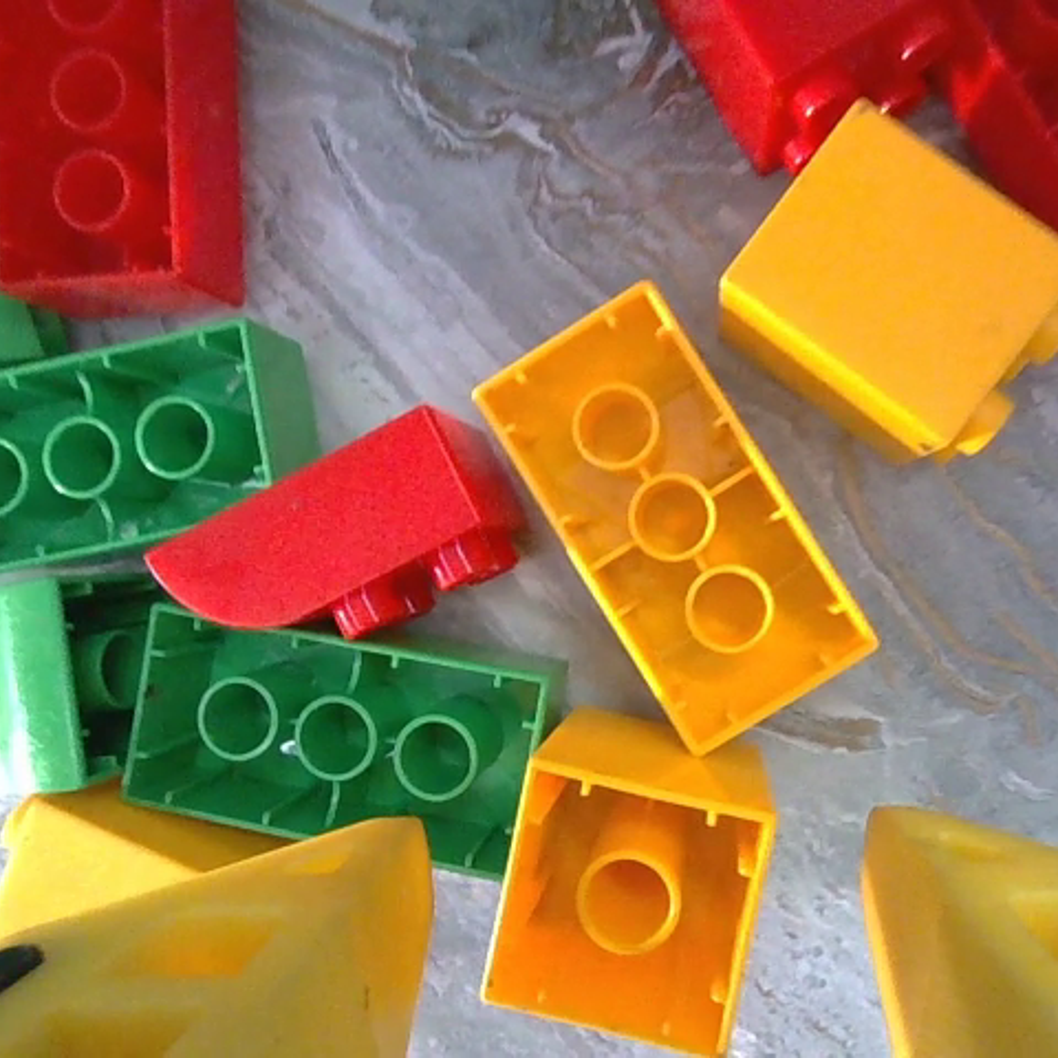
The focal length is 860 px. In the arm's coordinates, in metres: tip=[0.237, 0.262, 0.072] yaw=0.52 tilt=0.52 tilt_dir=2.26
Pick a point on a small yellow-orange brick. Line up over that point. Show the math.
Small yellow-orange brick: at (631, 904)
Where the gripper would land: (659, 814)
Offset right in the picture ≈ -0.005 m
Offset up in the picture ≈ -0.015 m
Picture right, in the arm's axes = (cos(yaw), sin(yaw)) = (cos(0.52), sin(0.52)) = (0.868, 0.497)
Picture up, in the arm's axes = (-sin(yaw), cos(yaw)) = (-0.497, 0.868)
Move = offset right × picture right + offset up × picture up = -0.005 × (0.868, 0.497) + (-0.015) × (-0.497, 0.868) = (0.003, -0.016) m
New position = tip + move = (0.237, 0.262) + (0.003, -0.016) = (0.240, 0.246) m
Distance to move = √(0.003² + (-0.016)²) = 0.016 m
Lined up before the move (within 0.02 m)? 0.016 < 0.02, so yes
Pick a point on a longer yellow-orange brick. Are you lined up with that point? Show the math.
Longer yellow-orange brick: at (677, 514)
Where the gripper would land: (659, 814)
Offset right in the picture ≈ 0.002 m
Offset up in the picture ≈ 0.040 m
Picture right, in the arm's axes = (cos(yaw), sin(yaw)) = (cos(0.52), sin(0.52)) = (0.868, 0.497)
Picture up, in the arm's axes = (-sin(yaw), cos(yaw)) = (-0.497, 0.868)
Move = offset right × picture right + offset up × picture up = 0.002 × (0.868, 0.497) + 0.040 × (-0.497, 0.868) = (-0.018, 0.036) m
New position = tip + move = (0.237, 0.262) + (-0.018, 0.036) = (0.219, 0.298) m
Distance to move = √((-0.018)² + 0.036²) = 0.040 m
Lined up (within 0.02 m)? 0.040 ≥ 0.02, so no
